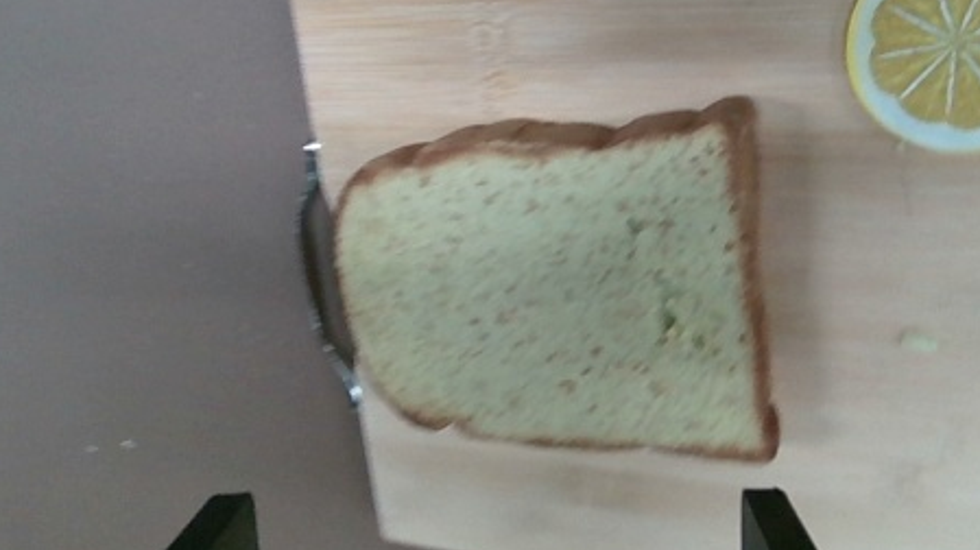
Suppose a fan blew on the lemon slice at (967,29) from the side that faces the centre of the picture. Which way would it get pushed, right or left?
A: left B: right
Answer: B
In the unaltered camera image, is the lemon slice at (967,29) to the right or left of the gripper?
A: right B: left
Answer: A
